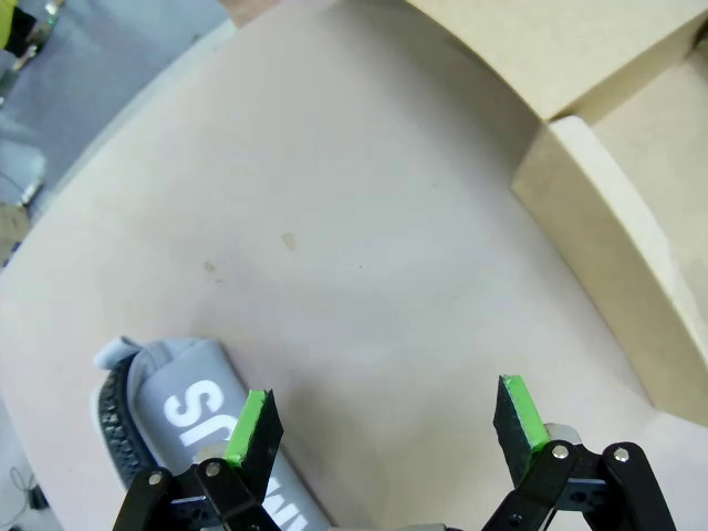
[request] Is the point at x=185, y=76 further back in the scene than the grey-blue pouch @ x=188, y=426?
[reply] Yep
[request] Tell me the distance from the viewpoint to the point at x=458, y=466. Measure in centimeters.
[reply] 22.3
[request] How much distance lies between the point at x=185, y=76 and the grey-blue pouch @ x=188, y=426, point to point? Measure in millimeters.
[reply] 278
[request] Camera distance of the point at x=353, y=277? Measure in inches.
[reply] 9.8
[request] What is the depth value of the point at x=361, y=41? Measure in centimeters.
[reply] 27.2
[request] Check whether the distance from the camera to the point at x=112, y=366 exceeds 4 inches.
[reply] Yep
